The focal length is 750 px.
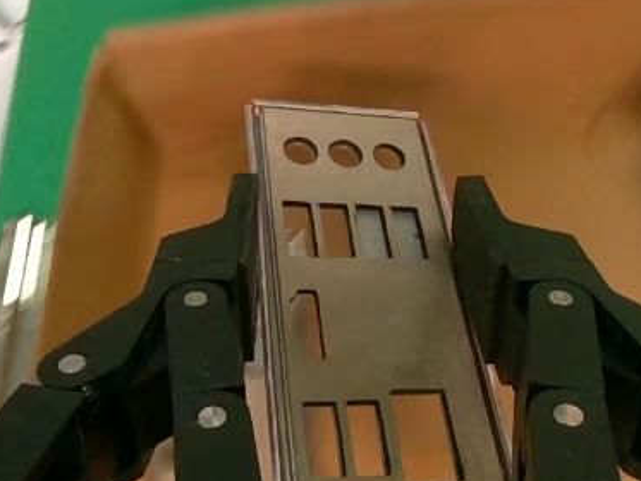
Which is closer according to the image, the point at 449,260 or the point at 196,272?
the point at 196,272

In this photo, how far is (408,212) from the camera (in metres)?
0.172

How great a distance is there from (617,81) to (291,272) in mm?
163

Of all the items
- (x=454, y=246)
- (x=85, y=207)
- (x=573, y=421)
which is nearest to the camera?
(x=573, y=421)

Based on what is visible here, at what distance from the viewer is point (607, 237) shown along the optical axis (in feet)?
0.813

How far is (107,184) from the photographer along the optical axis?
0.253 m

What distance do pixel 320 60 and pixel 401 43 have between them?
1.13 inches

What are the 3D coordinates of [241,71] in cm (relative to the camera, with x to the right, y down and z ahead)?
(-2.8, -6.0, 26.2)

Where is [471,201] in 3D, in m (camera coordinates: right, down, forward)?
(0.030, -0.008, 0.150)

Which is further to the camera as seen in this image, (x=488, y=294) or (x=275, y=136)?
(x=275, y=136)

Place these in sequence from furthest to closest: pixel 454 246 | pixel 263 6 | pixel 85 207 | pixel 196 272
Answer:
pixel 263 6, pixel 85 207, pixel 454 246, pixel 196 272

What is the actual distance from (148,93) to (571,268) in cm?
18.6

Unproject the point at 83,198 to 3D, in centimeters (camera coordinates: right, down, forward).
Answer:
(-7.6, -1.4, 23.8)

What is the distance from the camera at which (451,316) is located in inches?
6.04

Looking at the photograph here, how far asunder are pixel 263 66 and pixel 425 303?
0.441 feet

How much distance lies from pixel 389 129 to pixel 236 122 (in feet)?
0.362

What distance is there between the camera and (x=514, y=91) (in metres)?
0.266

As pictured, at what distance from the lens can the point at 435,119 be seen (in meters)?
0.275

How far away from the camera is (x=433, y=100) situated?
0.273m

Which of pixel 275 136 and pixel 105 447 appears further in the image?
pixel 275 136

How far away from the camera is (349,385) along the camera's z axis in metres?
0.140

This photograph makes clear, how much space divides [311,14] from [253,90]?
0.135ft

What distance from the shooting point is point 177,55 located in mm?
255
